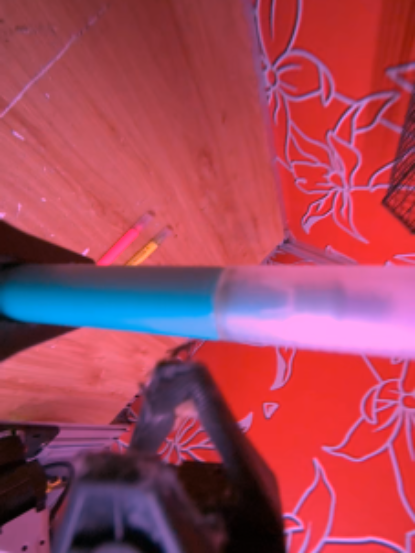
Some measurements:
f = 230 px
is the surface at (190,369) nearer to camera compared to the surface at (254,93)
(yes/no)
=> yes
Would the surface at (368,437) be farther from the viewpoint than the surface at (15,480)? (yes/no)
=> yes
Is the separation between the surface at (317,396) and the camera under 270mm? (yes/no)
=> no
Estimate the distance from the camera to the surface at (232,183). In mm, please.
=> 495mm
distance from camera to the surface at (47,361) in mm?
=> 409mm
